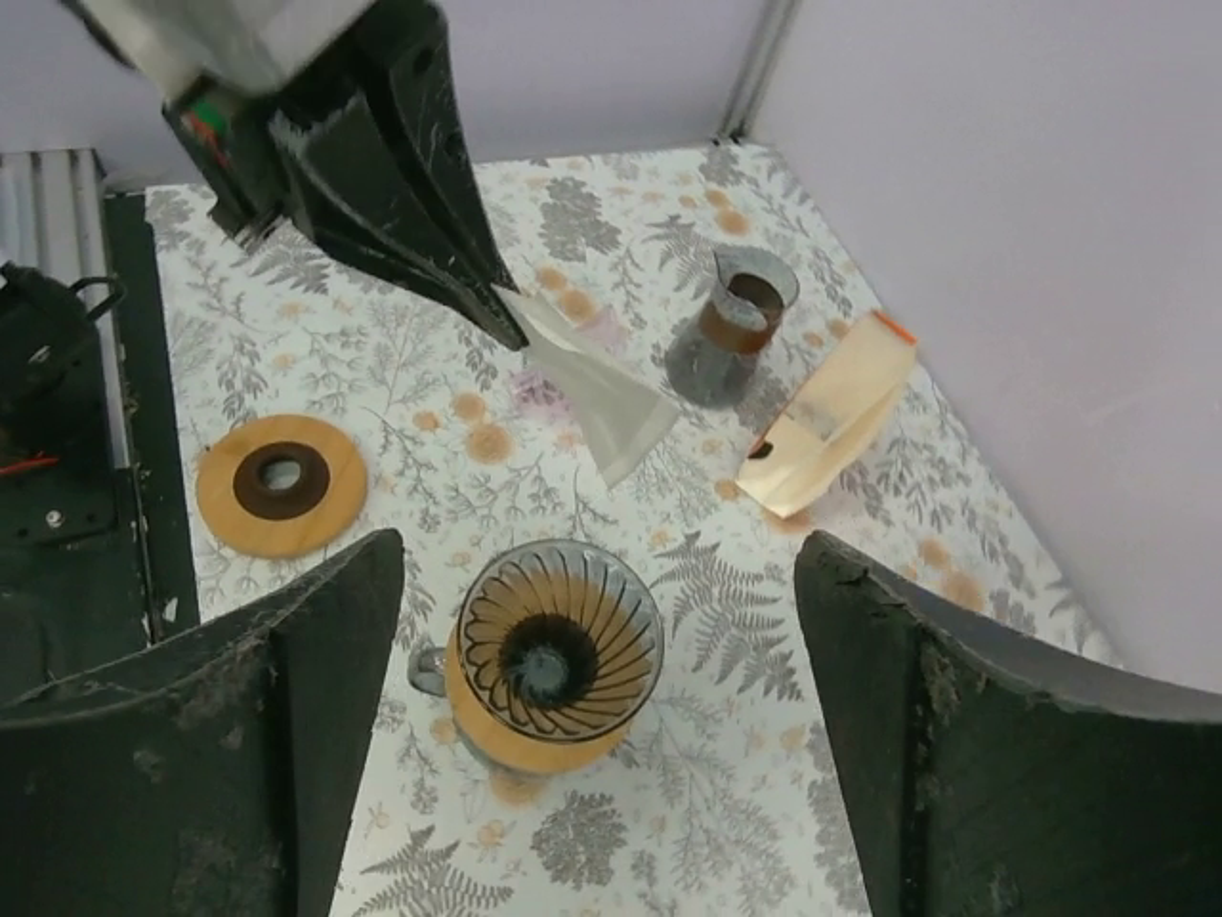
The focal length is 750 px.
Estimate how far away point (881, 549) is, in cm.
66.0
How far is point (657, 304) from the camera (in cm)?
75.6
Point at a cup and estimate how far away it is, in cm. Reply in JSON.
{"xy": [545, 669], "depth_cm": 45.5}
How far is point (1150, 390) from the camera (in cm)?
59.1
